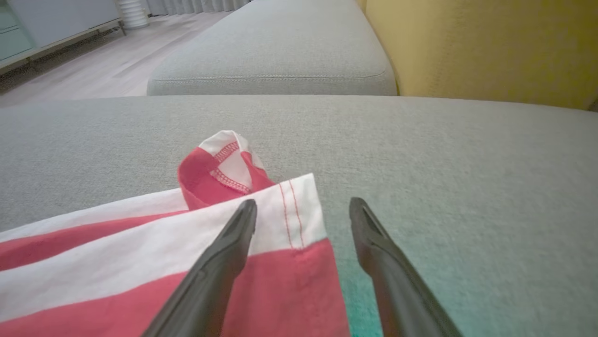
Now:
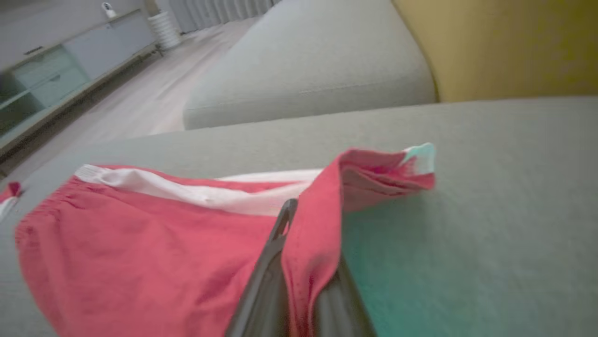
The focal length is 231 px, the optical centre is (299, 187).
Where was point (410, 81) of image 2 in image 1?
[377, 80]
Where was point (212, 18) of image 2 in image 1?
[185, 5]
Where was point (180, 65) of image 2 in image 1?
[144, 46]
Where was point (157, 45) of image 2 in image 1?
[120, 22]
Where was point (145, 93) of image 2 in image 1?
[100, 69]
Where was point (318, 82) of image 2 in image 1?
[293, 68]
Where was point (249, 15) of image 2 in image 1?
[225, 8]
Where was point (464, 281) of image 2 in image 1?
[418, 214]
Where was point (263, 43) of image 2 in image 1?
[240, 28]
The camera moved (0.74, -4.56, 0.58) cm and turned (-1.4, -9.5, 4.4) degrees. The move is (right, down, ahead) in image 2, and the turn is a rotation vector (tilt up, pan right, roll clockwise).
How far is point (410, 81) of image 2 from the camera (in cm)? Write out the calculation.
In image 1: (377, 80)
Lens distortion: small
With the camera's turn undone = (377, 80) rotated by (1.4, 9.5, -4.4) degrees = (414, 57)
Disparity in y = 57 - 81 = -24 px
Pixels from centre = 57 - 187 = -130 px
Depth = (focal length * move down - pixels from centre * move ahead) / disparity = (231 * (-4.56) - (-130) * 0.58) / (-24) = (-1053.36 - (-75.4)) / (-24) = -977.96 / (-24) = 40.7 cm
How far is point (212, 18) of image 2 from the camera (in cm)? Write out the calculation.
In image 1: (185, 5)
Lens distortion: small
With the camera's turn undone = (185, 5) rotated by (1.4, 9.5, -4.4) degrees = (215, 16)
Disparity in x = 215 - 212 = 3 px, too small to triangulate
Depth by eye ~ 320.3 cm
